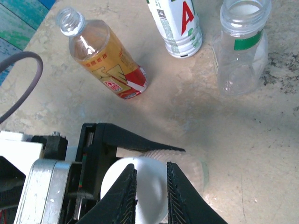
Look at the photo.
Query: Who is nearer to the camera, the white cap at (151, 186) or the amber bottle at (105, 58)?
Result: The nearer one is the white cap.
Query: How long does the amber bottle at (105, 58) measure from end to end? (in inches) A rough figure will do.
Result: Around 7 in, longest side.
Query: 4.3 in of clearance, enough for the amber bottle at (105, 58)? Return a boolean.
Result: True
